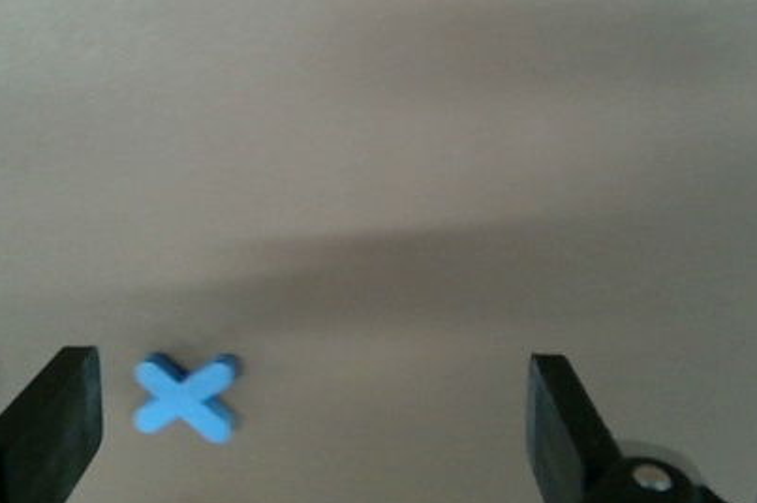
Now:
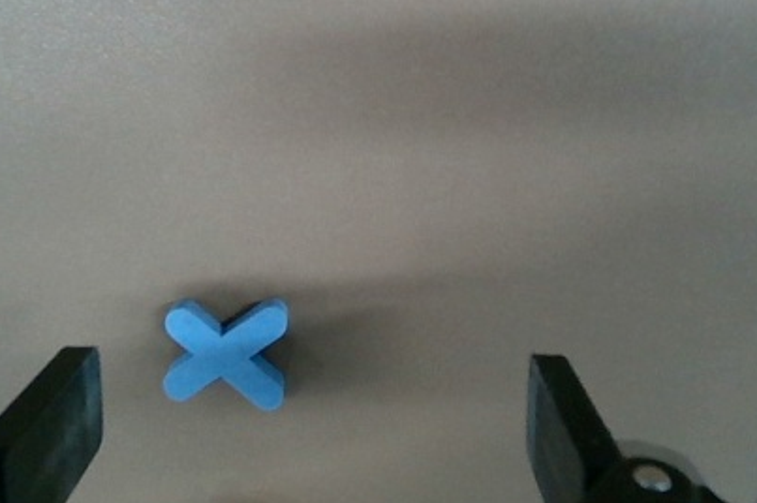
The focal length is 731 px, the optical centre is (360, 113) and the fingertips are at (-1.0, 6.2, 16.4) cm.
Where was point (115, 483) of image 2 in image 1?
[96, 494]
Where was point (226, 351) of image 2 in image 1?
[184, 396]
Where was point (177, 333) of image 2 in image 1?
[144, 381]
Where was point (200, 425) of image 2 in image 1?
[162, 452]
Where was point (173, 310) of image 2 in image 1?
[142, 363]
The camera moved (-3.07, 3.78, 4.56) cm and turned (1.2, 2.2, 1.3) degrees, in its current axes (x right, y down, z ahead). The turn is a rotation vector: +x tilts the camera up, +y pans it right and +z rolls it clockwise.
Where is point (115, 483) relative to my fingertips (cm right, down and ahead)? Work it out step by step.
In image 1: (96, 494)
Lens distortion: small
Corrected for the turn = (96, 494) rotated by (-1.2, -2.2, -1.3) degrees = (70, 526)
Shift in x = 70 − 115 = -45 px
Pixels from centre = 70 − 360 = -290 px
Depth = (focal length × move right − pixels from centre × move ahead) / shift = (731 × (-3.07) − (-290) × 4.56) / (-45) = (-2244.17 − (-1322.4)) / (-45) = -921.77 / (-45) = 20.5 cm
Right of the camera ≈ -6.9 cm
Down from the camera ≈ 10.6 cm
From the fingertips = (right, down, depth) − fingertips = (-6.9, 10.6, 20.5) − (-1.0, 6.2, 16.4) = (-5.9, 4.4, 4.1) cm
Between the fingers? no
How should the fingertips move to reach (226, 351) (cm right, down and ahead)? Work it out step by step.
In image 1: (184, 396)
Lens distortion: small
Corrected for the turn = (184, 396) rotated by (-1.2, -2.2, -1.3) degrees = (159, 421)
Shift in y = 421 − 351 = 70 px
Pixels from centre = 421 − 113 = 308 px
Depth = (focal length × move down − pixels from centre × move ahead) / shift = (731 × 3.78 − 308 × 4.56) / 70 = (2763.18 − 1404.48) / 70 = 1358.7 / 70 = 19.4 cm
Right of the camera = (x − centre x) × depth / focal length = (226 − 360) × 19.4 / 731 = -3.6 cm
Down from the camera = (y − centre y) × depth / focal length = (351 − 113) × 19.4 / 731 = 6.3 cm
From the fingertips = (right, down, depth) − fingertips = (-3.6, 6.3, 19.4) − (-1.0, 6.2, 16.4) = (-2.6, 0.1, 3.0) cm
Between the fingers? no
